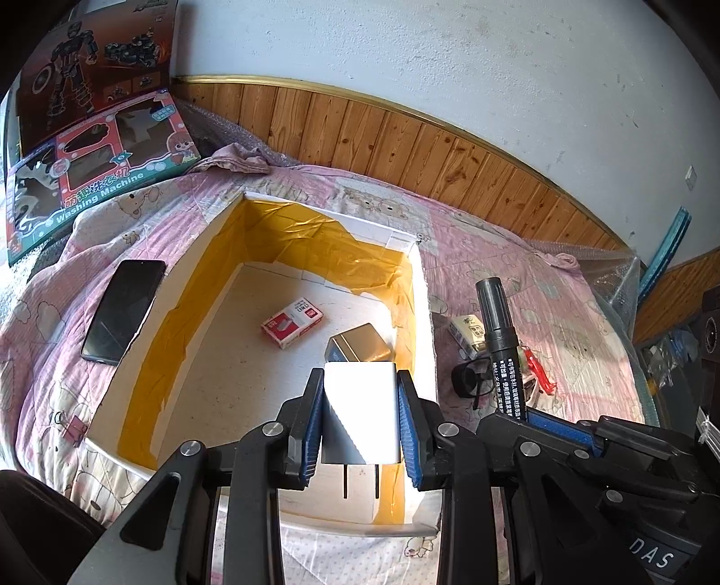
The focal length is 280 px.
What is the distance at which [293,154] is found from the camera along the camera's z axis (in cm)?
63.2

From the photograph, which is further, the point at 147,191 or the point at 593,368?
the point at 593,368

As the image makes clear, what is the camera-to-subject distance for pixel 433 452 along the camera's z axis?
0.234 ft

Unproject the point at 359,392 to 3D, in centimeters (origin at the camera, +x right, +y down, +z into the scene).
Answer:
(0.0, 3.3, 10.2)

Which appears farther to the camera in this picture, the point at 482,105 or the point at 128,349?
the point at 482,105

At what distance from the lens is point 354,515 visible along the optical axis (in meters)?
0.208

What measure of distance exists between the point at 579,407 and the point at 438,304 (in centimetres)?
35.6

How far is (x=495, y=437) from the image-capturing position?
0.095m

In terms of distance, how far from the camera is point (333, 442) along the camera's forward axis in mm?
95

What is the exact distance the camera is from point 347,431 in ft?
0.316

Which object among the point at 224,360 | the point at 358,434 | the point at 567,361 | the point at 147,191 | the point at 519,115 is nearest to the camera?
the point at 358,434

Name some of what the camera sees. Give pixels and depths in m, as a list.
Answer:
- red-and-white staple packet (292, 321): 0.321 m
- gold tin (361, 345): 0.290 m
- black phone (122, 311): 0.261 m
- white charger plug (361, 410): 0.099 m
- white cardboard box (423, 315): 0.243 m
- pink quilted bed (530, 270): 0.653 m

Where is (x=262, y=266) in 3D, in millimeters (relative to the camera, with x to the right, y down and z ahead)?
(-139, -55, 375)

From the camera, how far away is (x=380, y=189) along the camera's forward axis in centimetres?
65.8

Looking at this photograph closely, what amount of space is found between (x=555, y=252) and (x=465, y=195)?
387 millimetres

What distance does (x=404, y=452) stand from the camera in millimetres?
84

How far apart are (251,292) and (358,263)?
148mm

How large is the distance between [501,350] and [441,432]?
52 mm
